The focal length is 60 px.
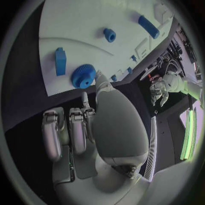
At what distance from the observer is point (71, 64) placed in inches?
3.52

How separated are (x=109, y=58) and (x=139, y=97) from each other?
2082 millimetres

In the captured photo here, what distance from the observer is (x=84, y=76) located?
0.379ft

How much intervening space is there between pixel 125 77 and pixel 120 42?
0.343 m

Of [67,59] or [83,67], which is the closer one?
[67,59]

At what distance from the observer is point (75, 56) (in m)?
0.081

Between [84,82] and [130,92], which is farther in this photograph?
[130,92]

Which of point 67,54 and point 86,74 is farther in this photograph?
point 86,74

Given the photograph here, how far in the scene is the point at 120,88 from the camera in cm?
114.9

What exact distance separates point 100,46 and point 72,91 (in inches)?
5.76

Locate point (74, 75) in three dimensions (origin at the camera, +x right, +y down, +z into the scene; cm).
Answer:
(-5.5, -4.5, 10.9)

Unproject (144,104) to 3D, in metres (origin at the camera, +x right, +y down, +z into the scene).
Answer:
(1.708, 0.052, 1.871)

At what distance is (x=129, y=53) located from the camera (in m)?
0.147

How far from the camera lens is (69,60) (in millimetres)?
80

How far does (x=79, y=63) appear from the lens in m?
0.098

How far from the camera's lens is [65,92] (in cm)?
15.7

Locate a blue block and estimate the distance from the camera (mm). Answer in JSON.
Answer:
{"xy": [61, 61], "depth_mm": 50}

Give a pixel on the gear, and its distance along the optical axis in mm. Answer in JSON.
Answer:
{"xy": [83, 76], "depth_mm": 115}

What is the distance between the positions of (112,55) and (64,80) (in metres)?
0.126
